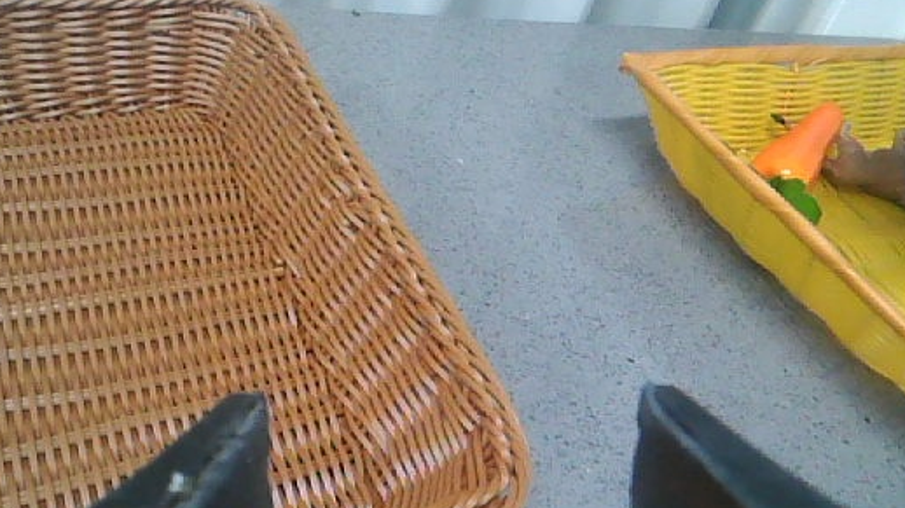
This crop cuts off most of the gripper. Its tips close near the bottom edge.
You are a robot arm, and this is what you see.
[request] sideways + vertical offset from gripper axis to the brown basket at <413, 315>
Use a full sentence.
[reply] Aligning the claw with the brown basket at <413, 315> in the gripper frame takes 1.1 centimetres left and 6.8 centimetres down.
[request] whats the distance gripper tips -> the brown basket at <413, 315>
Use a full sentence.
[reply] From the fingertips, the distance to the brown basket at <413, 315> comes to 21.4 centimetres.
